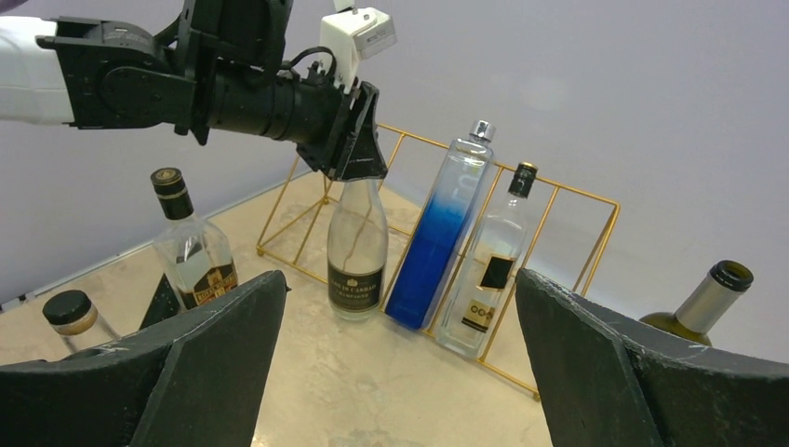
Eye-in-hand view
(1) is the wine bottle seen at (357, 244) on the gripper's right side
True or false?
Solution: false
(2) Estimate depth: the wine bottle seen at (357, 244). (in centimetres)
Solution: 50.9 cm
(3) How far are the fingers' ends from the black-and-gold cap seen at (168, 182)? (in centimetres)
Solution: 34.9 cm
